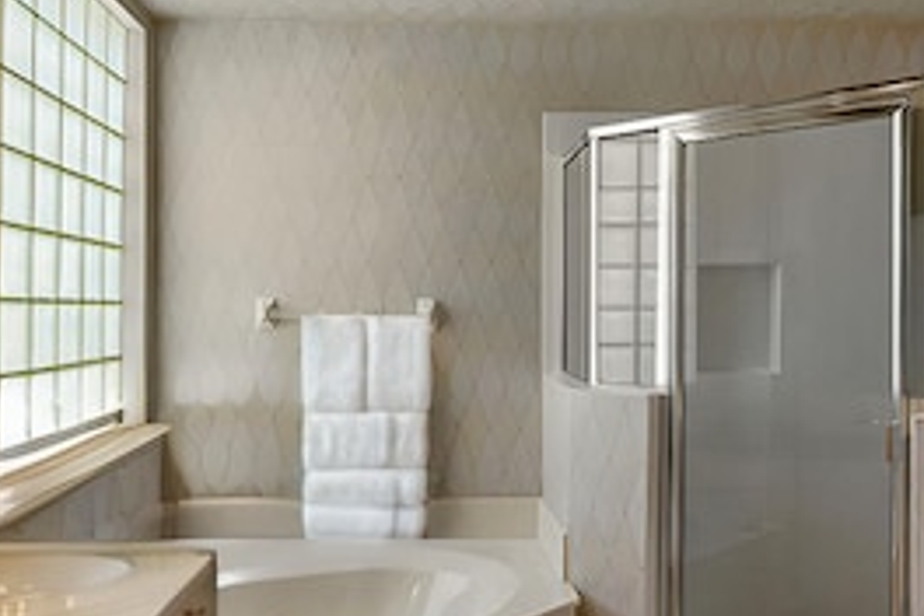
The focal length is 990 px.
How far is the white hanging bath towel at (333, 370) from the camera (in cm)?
332.6
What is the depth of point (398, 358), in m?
3.320
